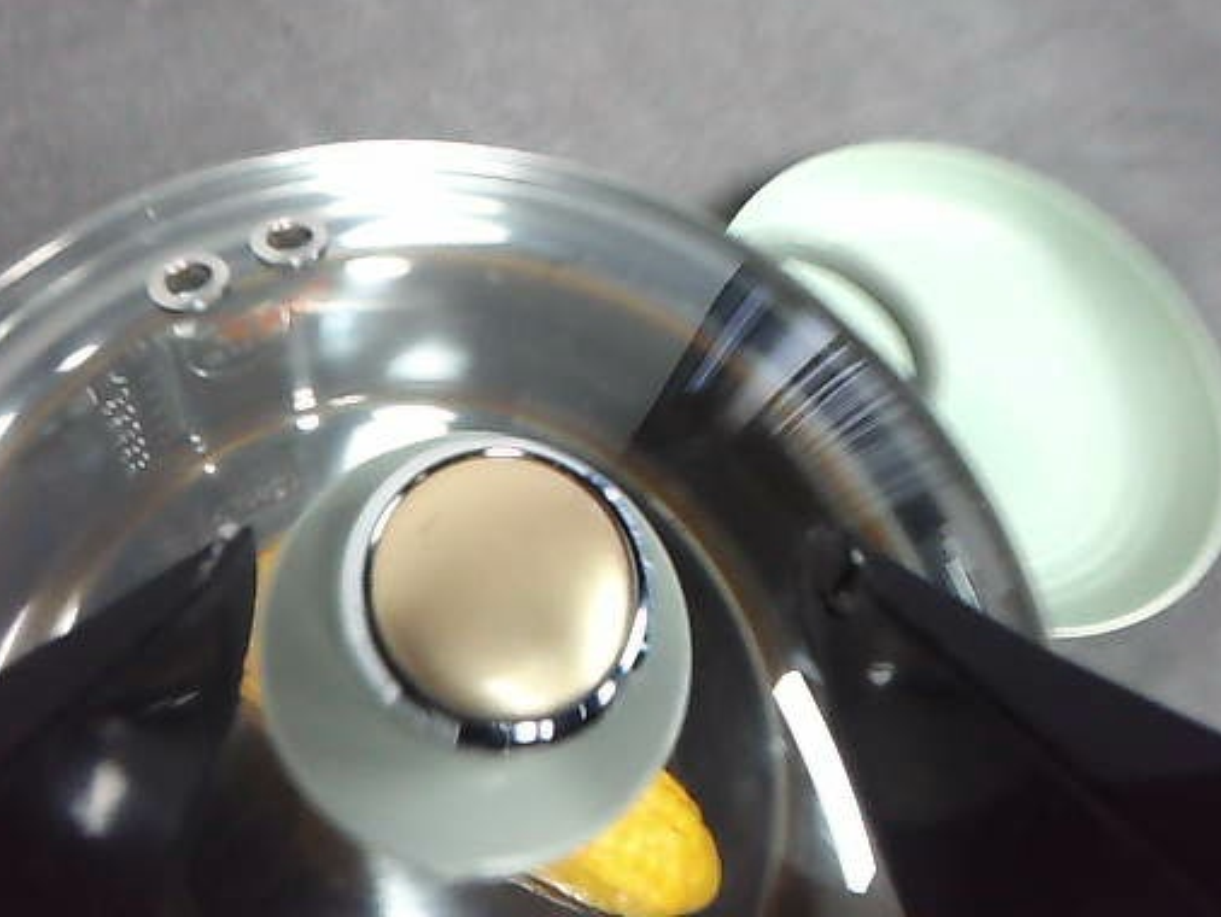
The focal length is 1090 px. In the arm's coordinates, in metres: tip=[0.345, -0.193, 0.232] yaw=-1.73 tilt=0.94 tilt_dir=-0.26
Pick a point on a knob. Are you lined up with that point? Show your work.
Knob: pixel (500, 594)
Where the gripper would land if lowered straight down: (505, 629)
Error right in the image ~ -0.001 m
Error up in the image ~ 0.005 m
Image right, in the arm's axes = (cos(yaw), sin(yaw)) = (cos(-1.73), sin(-1.73)) = (-0.159, -0.987)
Image up, in the arm's axes = (-sin(yaw), cos(yaw)) = (0.987, -0.159)
Move = error right * image right + error up * image up = -0.001 * (-0.159, -0.987) + 0.005 * (0.987, -0.159) = (0.005, 0.000) m
Target = tip + move = (0.345, -0.193) + (0.005, 0.000) = (0.350, -0.193) m
Length of the move = sqrt(0.005**2 + 0.000**2) = 0.005 m
Lined up (within 0.02 m)? 0.005 < 0.02, so yes
